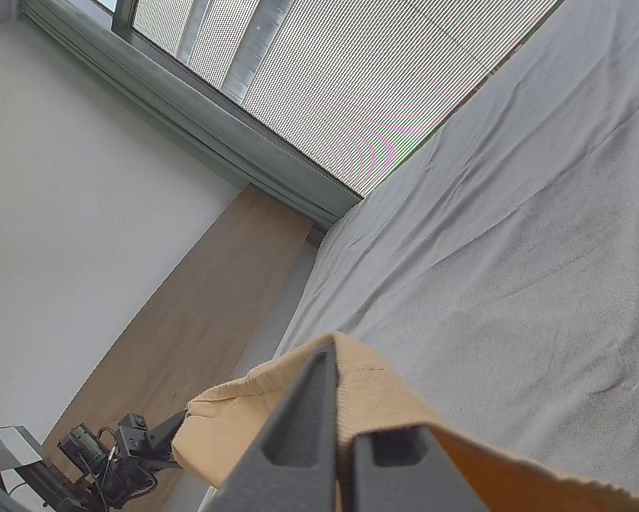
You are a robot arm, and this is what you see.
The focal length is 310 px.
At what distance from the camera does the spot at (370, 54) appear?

Estimated at 100.8 centimetres.

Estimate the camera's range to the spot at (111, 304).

Roughly 101.5 centimetres from the viewpoint.

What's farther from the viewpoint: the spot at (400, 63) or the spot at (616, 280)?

The spot at (400, 63) is further.

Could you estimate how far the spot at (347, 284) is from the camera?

It's roughly 91.7 centimetres from the lens.

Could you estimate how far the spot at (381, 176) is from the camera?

Somewhere near 137.9 centimetres.

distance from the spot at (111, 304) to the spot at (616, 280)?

Just about 130.9 centimetres.

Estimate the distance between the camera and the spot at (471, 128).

That's 74.0 centimetres.

